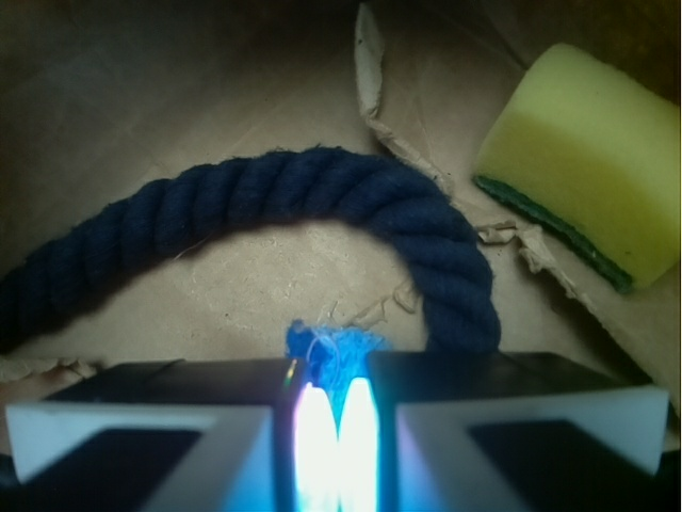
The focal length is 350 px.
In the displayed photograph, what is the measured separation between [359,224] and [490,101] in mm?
52

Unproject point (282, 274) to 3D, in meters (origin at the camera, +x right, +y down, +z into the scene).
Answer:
(-0.011, 0.004, 0.093)

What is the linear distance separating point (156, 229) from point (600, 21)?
136mm

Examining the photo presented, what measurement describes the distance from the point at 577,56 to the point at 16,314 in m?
0.146

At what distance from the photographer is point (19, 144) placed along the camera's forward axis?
0.270ft

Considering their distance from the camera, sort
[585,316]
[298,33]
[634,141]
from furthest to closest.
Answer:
1. [298,33]
2. [585,316]
3. [634,141]

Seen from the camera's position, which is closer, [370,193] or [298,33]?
[370,193]

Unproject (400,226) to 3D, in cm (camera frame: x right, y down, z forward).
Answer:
(1.8, -0.8, 8.3)

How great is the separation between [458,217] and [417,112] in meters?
0.036

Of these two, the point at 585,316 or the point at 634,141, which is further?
the point at 585,316

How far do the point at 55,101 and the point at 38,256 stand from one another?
40 millimetres

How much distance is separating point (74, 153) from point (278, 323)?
2.82 inches

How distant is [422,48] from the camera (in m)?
0.101

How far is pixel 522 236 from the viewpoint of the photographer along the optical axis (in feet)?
0.274

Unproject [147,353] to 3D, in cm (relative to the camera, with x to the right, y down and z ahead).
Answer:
(-4.6, 2.4, 8.9)

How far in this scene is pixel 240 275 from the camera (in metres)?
0.094

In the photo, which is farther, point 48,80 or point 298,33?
point 298,33

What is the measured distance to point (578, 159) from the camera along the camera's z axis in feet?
0.217

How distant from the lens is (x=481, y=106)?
0.097m

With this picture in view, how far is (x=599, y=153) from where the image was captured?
6.4cm

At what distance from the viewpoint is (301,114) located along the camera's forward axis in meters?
0.101

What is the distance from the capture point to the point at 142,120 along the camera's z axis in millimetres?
96

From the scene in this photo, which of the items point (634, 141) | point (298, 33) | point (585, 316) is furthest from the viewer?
point (298, 33)
